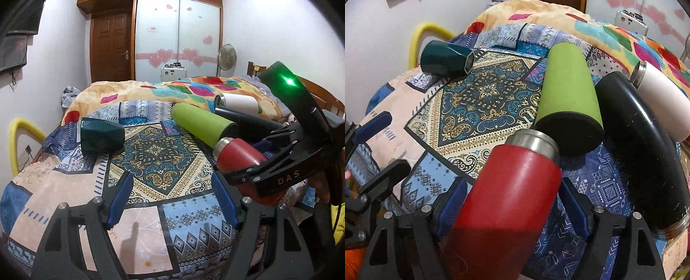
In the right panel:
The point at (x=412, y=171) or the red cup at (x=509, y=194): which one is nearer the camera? red cup at (x=509, y=194)
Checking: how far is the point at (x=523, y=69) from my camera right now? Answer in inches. 9
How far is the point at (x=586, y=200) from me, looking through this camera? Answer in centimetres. 8
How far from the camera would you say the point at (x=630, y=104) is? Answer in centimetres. 11
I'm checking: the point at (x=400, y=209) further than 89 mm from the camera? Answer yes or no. yes
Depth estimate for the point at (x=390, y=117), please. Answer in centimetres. 11
